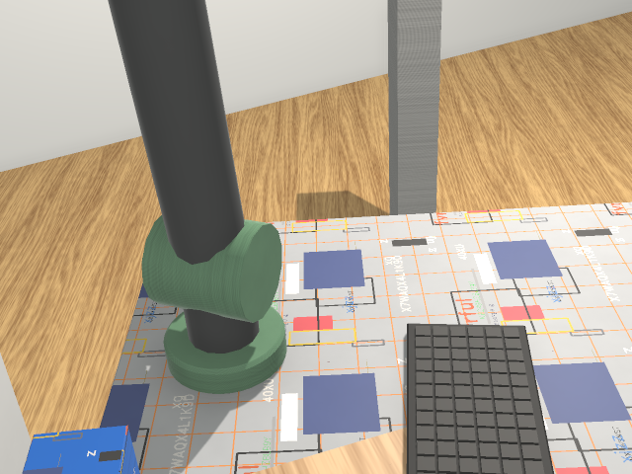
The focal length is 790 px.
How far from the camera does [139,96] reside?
0.675 m

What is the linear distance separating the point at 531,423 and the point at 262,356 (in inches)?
10.87

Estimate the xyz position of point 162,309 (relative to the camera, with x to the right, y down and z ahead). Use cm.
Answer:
(-18.8, 8.9, 96.7)

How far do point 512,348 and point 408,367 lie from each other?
0.373 ft

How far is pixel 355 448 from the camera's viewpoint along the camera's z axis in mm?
761

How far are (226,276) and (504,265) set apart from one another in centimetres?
40.5

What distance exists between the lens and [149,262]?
0.791 m

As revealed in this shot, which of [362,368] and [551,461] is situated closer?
[551,461]

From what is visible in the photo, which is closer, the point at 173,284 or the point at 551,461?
the point at 551,461

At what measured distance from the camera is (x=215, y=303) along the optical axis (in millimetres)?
782

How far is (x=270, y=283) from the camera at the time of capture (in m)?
0.829

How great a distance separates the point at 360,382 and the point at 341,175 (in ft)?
6.556

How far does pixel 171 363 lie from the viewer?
84.5 cm

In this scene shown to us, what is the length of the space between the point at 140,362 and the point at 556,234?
563 mm

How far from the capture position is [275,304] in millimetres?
963

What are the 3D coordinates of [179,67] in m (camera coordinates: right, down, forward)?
(-0.113, -0.140, 0.652)

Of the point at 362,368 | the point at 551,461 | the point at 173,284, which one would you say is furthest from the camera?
the point at 362,368

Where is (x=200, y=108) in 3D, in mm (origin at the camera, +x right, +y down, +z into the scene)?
(-99, -111, 681)

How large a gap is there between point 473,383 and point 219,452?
10.32 inches

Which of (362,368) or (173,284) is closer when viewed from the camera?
(173,284)

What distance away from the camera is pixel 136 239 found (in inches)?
98.97

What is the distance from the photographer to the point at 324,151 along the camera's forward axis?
116.92 inches

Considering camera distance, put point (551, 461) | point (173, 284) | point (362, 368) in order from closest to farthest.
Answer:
point (551, 461)
point (173, 284)
point (362, 368)
